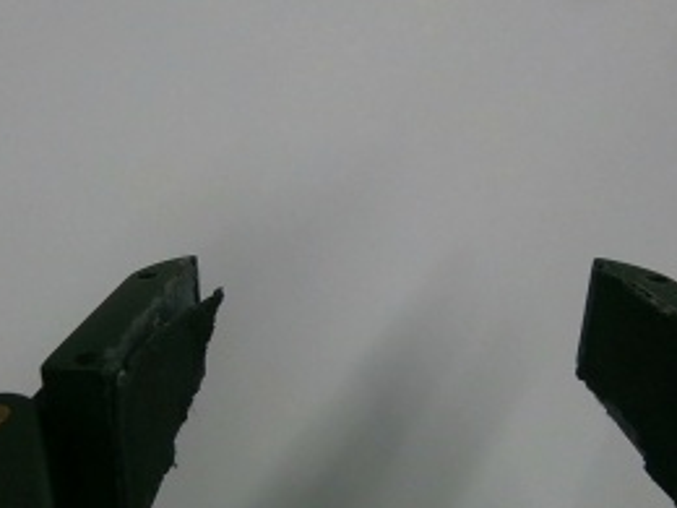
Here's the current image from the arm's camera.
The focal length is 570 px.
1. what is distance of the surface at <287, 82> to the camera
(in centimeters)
23.6
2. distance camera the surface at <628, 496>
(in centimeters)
15.8
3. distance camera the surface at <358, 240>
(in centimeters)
19.8
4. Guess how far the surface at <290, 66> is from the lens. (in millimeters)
241
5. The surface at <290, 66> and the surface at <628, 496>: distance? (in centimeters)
19.9
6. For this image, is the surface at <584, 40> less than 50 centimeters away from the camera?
yes
